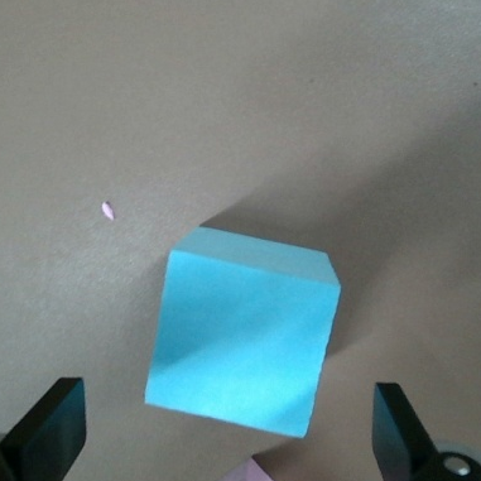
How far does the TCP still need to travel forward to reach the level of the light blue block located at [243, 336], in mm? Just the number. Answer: 11
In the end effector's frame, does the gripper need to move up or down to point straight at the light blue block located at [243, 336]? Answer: up
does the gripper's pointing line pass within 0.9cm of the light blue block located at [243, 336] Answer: no
